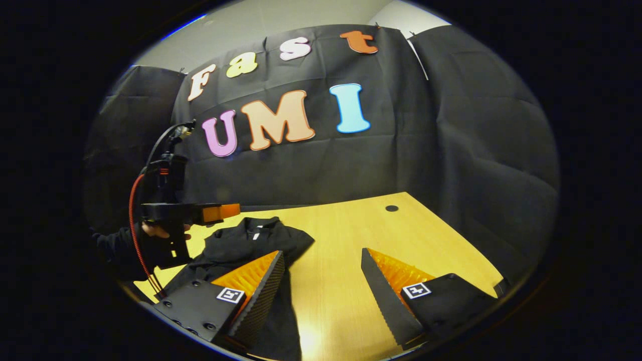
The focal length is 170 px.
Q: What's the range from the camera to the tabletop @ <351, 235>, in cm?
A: 48.6cm
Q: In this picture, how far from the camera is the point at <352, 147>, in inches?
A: 30.0in
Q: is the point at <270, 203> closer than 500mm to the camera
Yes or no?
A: no
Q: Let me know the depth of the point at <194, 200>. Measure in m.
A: 1.013m
